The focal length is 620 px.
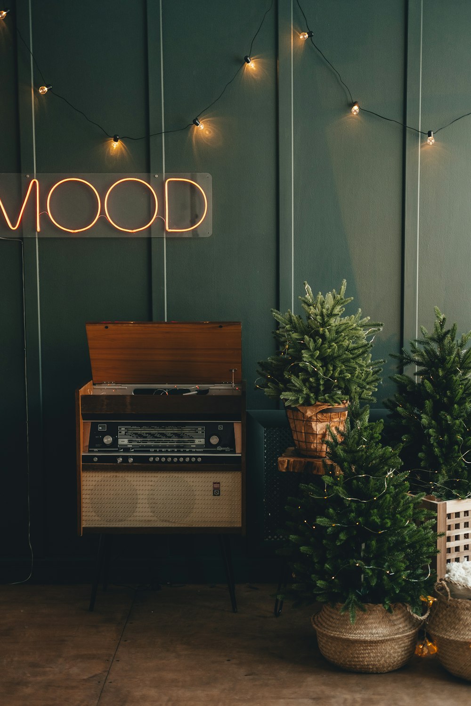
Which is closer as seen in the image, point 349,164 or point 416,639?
point 416,639

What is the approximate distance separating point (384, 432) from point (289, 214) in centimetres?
133

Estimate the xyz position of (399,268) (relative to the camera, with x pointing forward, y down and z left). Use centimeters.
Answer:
(357, -49, -95)

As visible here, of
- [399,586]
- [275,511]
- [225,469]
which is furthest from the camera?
[275,511]

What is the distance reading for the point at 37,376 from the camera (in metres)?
3.52

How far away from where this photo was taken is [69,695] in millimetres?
2488

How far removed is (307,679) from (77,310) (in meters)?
2.22

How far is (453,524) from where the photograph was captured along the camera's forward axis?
9.23 feet

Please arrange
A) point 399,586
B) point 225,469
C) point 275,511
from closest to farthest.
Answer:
point 399,586 < point 225,469 < point 275,511

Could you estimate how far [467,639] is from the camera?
2477 mm

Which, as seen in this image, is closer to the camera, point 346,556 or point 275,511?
point 346,556

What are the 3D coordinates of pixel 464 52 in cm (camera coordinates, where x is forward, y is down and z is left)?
(349, -170, -129)

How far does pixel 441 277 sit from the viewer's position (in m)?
3.57

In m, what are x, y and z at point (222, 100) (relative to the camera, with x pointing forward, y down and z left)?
(3.47, -1.42, 0.07)

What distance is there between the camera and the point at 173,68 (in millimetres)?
3459

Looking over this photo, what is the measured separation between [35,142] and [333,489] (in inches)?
97.8

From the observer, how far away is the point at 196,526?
305 centimetres

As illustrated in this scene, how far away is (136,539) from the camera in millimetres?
3547

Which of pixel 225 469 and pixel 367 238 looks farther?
pixel 367 238

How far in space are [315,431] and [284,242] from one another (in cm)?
120

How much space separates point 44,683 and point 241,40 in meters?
3.35

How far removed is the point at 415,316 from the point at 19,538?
261 cm

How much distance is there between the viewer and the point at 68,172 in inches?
137
